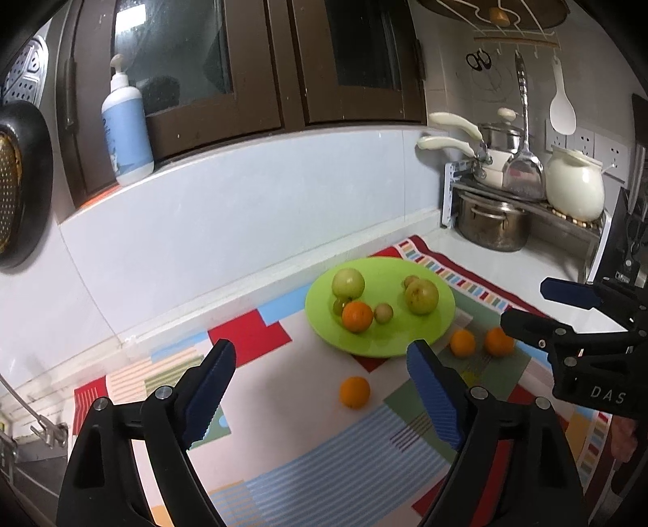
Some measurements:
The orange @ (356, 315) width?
approximately 4.0 cm
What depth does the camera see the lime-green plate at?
approximately 29.9 cm
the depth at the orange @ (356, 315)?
approximately 30.6 cm
